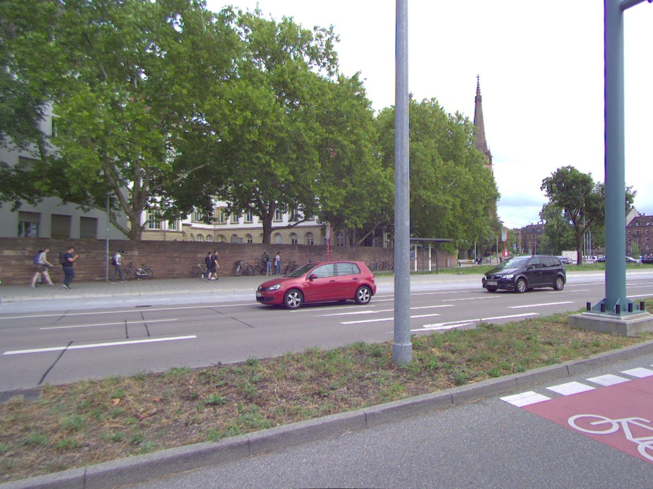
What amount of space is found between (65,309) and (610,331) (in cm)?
1421

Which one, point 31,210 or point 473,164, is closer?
point 31,210

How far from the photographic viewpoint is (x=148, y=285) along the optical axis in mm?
18472

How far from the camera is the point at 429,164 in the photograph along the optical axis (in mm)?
32559

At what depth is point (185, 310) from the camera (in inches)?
466

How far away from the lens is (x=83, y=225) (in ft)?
103

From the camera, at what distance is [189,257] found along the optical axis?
25378 millimetres

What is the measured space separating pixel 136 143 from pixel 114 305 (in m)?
9.44

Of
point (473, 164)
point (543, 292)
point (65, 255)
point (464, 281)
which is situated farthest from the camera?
point (473, 164)

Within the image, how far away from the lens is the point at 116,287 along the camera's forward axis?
1769cm

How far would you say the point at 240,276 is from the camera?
23.6 metres

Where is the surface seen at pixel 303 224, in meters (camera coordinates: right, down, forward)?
(-3.46, -3.01, 63.10)

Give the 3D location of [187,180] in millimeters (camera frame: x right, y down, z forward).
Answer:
(-11142, -4971, 32947)

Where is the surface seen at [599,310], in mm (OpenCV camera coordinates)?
(5039, 1171, 7218)

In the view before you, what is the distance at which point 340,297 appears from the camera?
49.9ft

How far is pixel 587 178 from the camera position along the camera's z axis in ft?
138

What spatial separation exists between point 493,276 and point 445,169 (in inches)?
899

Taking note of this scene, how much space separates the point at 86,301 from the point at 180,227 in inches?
1643

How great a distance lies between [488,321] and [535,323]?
0.81 m

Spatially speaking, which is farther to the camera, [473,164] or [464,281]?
[473,164]

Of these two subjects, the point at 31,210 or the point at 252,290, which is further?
the point at 31,210

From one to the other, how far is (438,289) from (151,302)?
39.9 feet

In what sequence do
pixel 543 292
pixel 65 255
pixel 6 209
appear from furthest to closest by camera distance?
1. pixel 6 209
2. pixel 65 255
3. pixel 543 292
